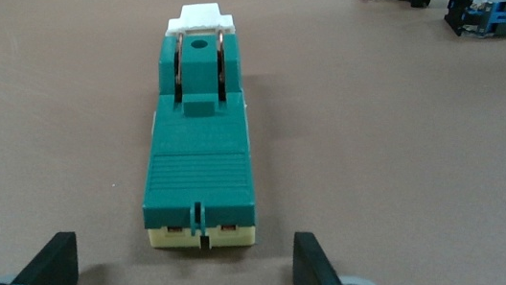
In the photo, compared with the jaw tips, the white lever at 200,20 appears higher.
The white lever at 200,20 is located 5 in from the end effector's fingertips.
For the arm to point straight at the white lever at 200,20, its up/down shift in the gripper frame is 4 in up.
